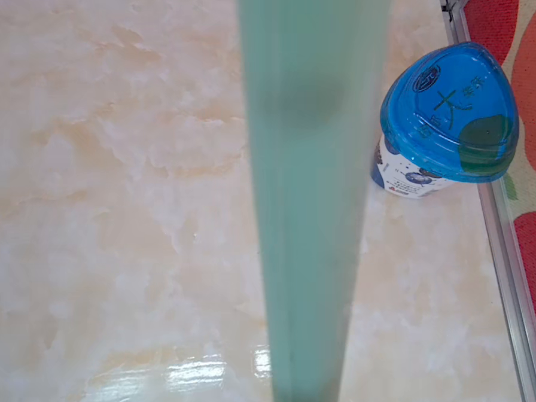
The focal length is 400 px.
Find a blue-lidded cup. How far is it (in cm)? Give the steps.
Pixel: (450, 123)
Opposite edges: (425, 55), (452, 181)
Size in the image = sqrt((452 - 425)^2 + (181 - 55)^2) = 129 px
True size: about 8.8 cm
Distance from the camera = focal length * true size / size in the image = 400 * 8.8 / 129 = 27.3 cm
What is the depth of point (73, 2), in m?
0.368
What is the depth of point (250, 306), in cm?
32.7
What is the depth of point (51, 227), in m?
0.317
